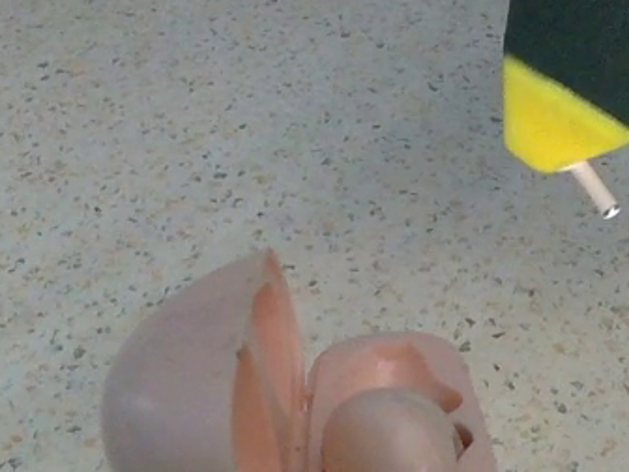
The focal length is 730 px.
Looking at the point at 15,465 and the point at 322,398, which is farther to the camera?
the point at 15,465

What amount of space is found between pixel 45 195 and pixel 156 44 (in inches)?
3.78

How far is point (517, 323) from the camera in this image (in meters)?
0.228

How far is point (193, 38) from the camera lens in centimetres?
33.7

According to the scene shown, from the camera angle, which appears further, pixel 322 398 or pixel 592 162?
pixel 592 162

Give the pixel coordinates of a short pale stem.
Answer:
[598,195]

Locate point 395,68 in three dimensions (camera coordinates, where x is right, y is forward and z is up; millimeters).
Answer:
(36, 318, 73)

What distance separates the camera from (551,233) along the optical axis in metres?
0.252

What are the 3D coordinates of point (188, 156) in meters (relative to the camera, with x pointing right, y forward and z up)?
(-0.047, 0.287, 0.030)

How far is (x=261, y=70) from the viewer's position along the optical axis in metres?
0.320

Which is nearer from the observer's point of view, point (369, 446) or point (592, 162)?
point (369, 446)

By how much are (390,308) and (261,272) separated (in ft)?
0.517

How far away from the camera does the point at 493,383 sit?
0.705 feet

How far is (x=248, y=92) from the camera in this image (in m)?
0.311

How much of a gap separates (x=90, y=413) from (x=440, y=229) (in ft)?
0.419

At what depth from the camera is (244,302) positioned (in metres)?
0.075

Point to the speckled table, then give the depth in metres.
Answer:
(49, 102), 0.312 metres

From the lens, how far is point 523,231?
0.832ft

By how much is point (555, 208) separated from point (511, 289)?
42 mm
